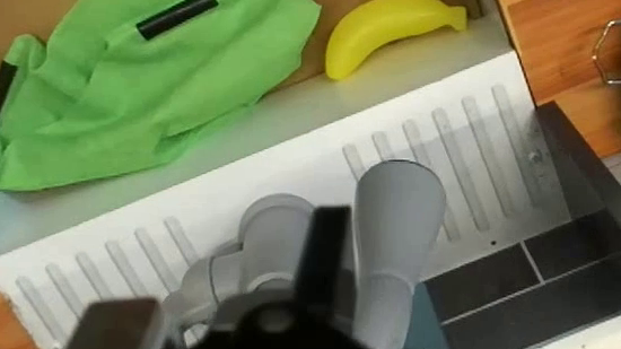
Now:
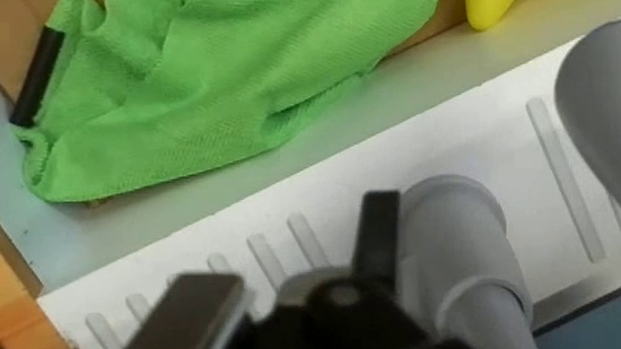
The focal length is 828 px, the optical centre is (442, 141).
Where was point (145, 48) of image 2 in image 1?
[75, 82]
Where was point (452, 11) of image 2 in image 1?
[317, 63]
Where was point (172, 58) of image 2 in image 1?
[96, 89]
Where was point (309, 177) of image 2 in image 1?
[181, 190]
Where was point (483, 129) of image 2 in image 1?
[311, 164]
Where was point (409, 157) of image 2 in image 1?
[255, 180]
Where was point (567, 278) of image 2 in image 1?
hidden
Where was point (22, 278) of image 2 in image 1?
out of view
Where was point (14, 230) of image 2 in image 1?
out of view
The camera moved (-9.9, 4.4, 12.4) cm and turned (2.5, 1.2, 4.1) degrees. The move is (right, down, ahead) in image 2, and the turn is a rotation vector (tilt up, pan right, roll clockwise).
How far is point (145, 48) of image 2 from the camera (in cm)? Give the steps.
In image 1: (75, 82)
Lens distortion: small
With the camera's turn undone = (75, 82) rotated by (-2.5, -1.2, -4.1) degrees = (53, 145)
Shift in y = 145 − 48 = 97 px
Pixels from centre = 145 − 141 = 4 px
Depth = (focal length × move down − pixels from centre × move ahead) ÷ shift = (828 × 4.4 − 4 × 12.4) ÷ 97 = (3643.2 − 49.6) ÷ 97 = 3593.6 ÷ 97 = 37.0 cm
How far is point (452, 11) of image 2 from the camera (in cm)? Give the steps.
In image 1: (317, 63)
Lens distortion: small
With the camera's turn undone = (317, 63) rotated by (-2.5, -1.2, -4.1) degrees = (296, 109)
Shift in x = 296 − 452 = -156 px
Pixels from centre = 296 − 442 = -146 px
Depth = (focal length × move right − pixels from centre × move ahead) ÷ shift = (828 × (-9.9) − (-146) × 12.4) ÷ (-156) = (-8197.2 − (-1810.4)) ÷ (-156) = -6386.8 ÷ (-156) = 40.9 cm
